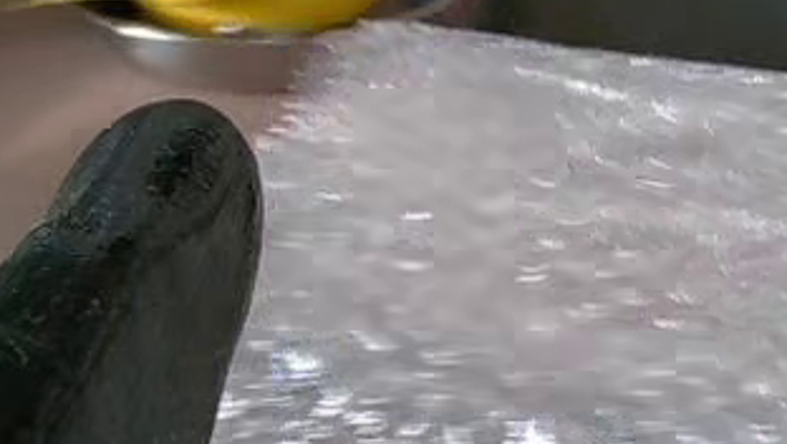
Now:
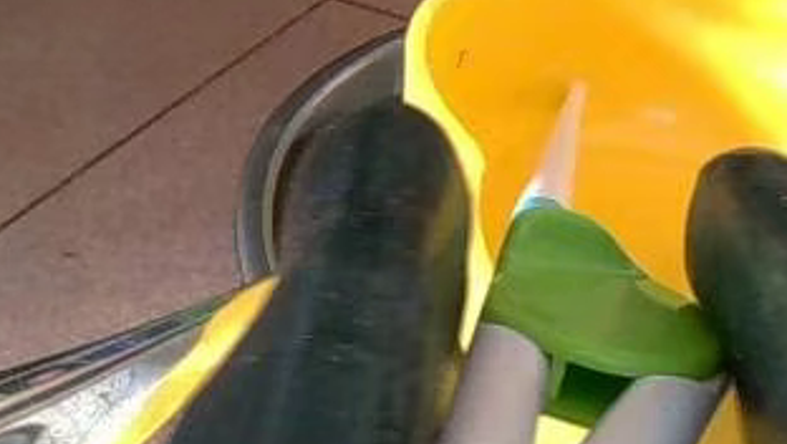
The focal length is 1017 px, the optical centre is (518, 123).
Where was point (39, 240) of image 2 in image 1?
out of view
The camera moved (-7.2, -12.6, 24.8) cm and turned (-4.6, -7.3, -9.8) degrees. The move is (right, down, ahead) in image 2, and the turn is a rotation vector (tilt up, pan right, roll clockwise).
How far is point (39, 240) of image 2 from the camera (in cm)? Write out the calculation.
In image 1: out of view, so can't triangulate
Depth by eye ≈ 19.8 cm
